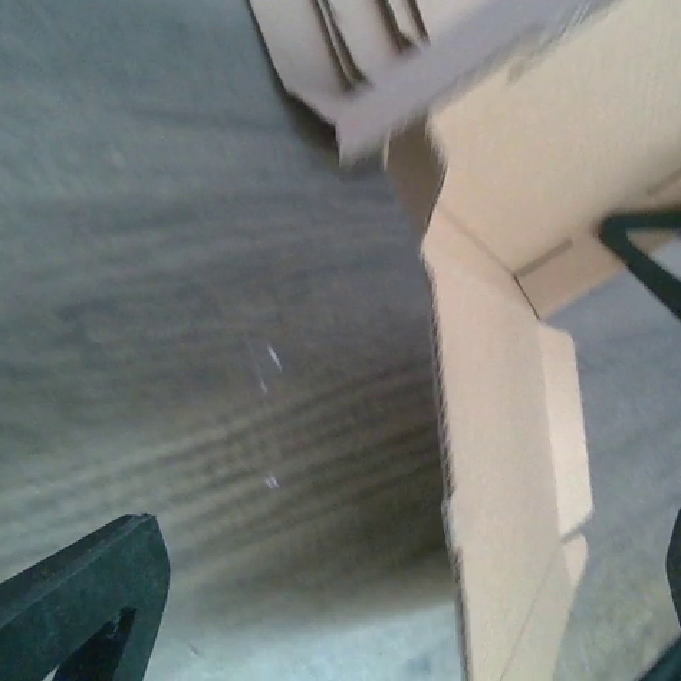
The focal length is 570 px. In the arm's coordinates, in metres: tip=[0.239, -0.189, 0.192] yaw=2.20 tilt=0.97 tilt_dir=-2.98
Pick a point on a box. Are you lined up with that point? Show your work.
Box: at (527, 114)
Where the gripper would land if lowered straight down: (177, 564)
Gap right in the image ≈ 0.056 m
Gap up in the image ≈ 0.138 m
Image right, in the arm's axes = (cos(yaw), sin(yaw)) = (cos(2.20), sin(2.20)) = (-0.589, 0.808)
Image up, in the arm's axes = (-sin(yaw), cos(yaw)) = (-0.808, -0.589)
Move = gap right · image right + gap up · image up = 0.056 · (-0.589, 0.808) + 0.138 · (-0.808, -0.589) = (-0.144, -0.036) m
Goal = tip + move = (0.239, -0.189) + (-0.144, -0.036) = (0.095, -0.225) m
Length of the move = √((-0.144)² + (-0.036)²) = 0.148 m
Lined up (within 0.02 m)? 0.148 ≥ 0.02, so no
